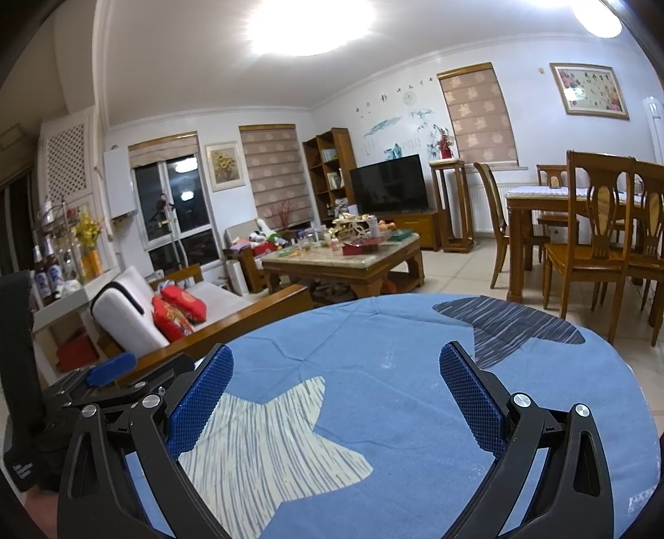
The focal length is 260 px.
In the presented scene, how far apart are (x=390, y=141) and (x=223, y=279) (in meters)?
3.223

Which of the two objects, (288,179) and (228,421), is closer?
(228,421)

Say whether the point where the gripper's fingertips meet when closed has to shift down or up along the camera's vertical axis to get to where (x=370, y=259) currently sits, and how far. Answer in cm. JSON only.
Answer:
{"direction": "up", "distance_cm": 16.6}

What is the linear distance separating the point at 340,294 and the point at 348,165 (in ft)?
8.934

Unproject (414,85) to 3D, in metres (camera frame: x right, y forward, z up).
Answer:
(1.172, 2.770, 2.770)

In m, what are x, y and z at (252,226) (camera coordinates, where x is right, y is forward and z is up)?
(-1.205, 3.645, 0.785)

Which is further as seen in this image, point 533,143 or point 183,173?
point 183,173

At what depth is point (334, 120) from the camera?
3.960 metres

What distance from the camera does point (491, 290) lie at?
179.9 centimetres

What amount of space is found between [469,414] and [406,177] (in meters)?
3.527

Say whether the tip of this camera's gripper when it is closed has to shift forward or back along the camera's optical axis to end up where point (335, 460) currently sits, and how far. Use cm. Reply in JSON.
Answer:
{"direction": "forward", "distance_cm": 3.9}

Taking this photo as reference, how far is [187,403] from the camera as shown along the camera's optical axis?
0.215ft

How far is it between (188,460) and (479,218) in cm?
357.7

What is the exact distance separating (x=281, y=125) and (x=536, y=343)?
4758 millimetres

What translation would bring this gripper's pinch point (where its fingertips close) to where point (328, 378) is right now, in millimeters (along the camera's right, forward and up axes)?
(-6, 138, -73)

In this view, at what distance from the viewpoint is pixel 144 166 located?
2613 mm

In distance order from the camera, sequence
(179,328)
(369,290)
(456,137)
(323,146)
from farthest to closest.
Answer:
1. (323,146)
2. (456,137)
3. (369,290)
4. (179,328)

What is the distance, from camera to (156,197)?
2.813 metres

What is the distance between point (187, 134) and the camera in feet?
9.494

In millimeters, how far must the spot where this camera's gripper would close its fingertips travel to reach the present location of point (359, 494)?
120

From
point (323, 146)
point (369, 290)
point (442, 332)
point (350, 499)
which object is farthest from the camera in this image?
point (323, 146)

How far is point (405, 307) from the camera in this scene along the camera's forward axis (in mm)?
372

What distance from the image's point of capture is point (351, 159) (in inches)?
155.67

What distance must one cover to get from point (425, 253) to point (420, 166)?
1131mm

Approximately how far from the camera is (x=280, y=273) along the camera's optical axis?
7.837 feet

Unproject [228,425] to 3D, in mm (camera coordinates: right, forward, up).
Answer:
(-108, 219, -152)

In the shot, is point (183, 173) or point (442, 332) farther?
point (183, 173)
